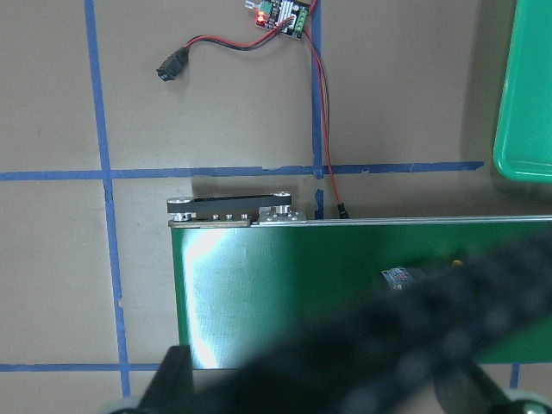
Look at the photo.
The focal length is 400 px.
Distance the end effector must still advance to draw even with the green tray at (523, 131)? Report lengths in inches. 11.6 inches
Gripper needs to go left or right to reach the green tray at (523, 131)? right
